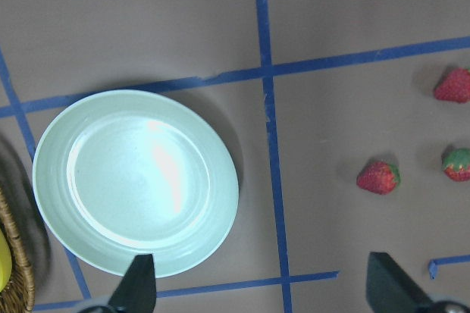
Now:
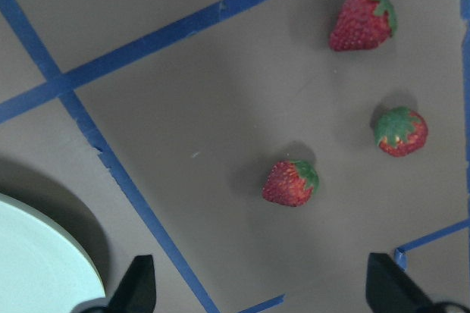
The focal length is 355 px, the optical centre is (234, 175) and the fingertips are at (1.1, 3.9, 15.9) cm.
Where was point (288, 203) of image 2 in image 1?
[377, 189]
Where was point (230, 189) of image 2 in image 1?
[336, 172]
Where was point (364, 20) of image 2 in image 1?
[463, 83]
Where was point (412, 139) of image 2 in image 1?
out of view
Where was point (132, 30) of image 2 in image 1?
[322, 51]
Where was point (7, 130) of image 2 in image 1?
[224, 89]
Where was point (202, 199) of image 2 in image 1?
[315, 174]
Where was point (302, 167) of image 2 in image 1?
[393, 167]
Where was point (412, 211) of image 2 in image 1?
[452, 231]
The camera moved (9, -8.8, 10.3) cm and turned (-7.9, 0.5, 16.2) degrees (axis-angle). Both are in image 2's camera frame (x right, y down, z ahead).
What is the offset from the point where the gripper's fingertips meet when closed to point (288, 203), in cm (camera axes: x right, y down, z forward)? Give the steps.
In image 1: (377, 189)
Lens distortion: small
Without the rotation = (377, 189) rotated by (7.9, -0.5, -16.2) degrees = (366, 100)
Parallax in y = 100 − 203 = -103 px
Pixels from centre = 100 − 175 = -75 px
Depth = (focal length × move down − pixels from centre × move ahead) ÷ parallax = (355 × (-8.8) − (-75) × 10.3) ÷ (-103) = (-3124 − (-772.5)) ÷ (-103) = -2351.5 ÷ (-103) = 22.8 cm
Right of the camera = (x − centre x) × depth ÷ focal length = (288 − 234) × 22.8 ÷ 355 = 3.5 cm
Down from the camera = (y − centre y) × depth ÷ focal length = (203 − 175) × 22.8 ÷ 355 = 1.8 cm
From the fingertips = (right, down, depth) − fingertips = (3.5, 1.8, 22.8) − (1.1, 3.9, 15.9) = (2.4, -2.1, 6.9) cm
Would closing now pinch that exact spot? no
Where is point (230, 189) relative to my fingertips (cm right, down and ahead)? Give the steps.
In image 1: (336, 172)
Lens distortion: small
Without the rotation = (336, 172) rotated by (7.9, -0.5, -16.2) degrees = (322, 95)
Parallax in y = 95 − 189 = -94 px
Pixels from centre = 95 − 175 = -80 px
Depth = (focal length × move down − pixels from centre × move ahead) ÷ parallax = (355 × (-8.8) − (-80) × 10.3) ÷ (-94) = (-3124 − (-824)) ÷ (-94) = -2300 ÷ (-94) = 24.5 cm
Right of the camera = (x − centre x) × depth ÷ focal length = (230 − 234) × 24.5 ÷ 355 = -0.3 cm
Down from the camera = (y − centre y) × depth ÷ focal length = (189 − 175) × 24.5 ÷ 355 = 1.0 cm
From the fingertips = (right, down, depth) − fingertips = (-0.3, 1.0, 24.5) − (1.1, 3.9, 15.9) = (-1.4, -2.9, 8.6) cm
Would closing now pinch that exact spot? no
